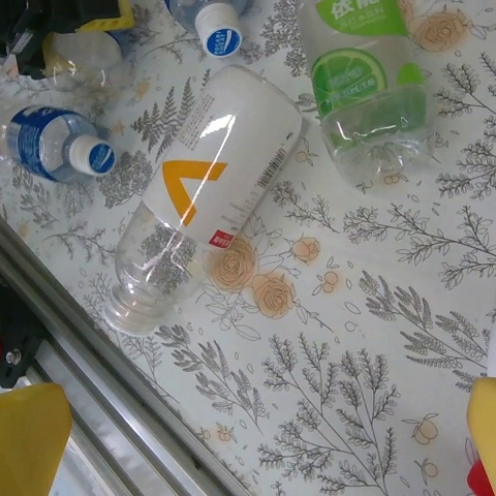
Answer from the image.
To shrink the gap between the green-labelled bottle at (365,93) and the white-labelled bottle at (205,196), which way in the picture should the green-labelled bottle at (365,93) be slid, left or right?
Answer: Left
If the items were numbered upward starting from the bottom of the picture, which of the white-labelled bottle at (205,196) or the green-labelled bottle at (365,93) gets the smaller number?
Answer: The white-labelled bottle
Which direction, left or right, is a sideways-moving arm going if it passes over the green-labelled bottle at (365,93) before the white-labelled bottle at (205,196)?
Answer: Left
